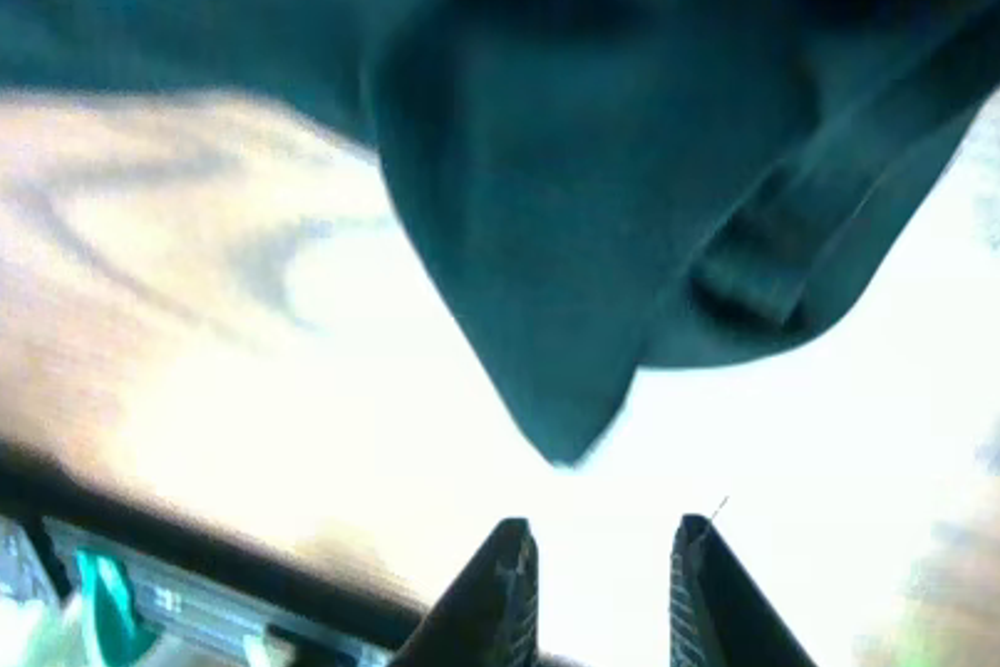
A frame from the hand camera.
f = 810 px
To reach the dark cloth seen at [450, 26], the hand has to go left.
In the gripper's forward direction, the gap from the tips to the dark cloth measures ten centimetres.
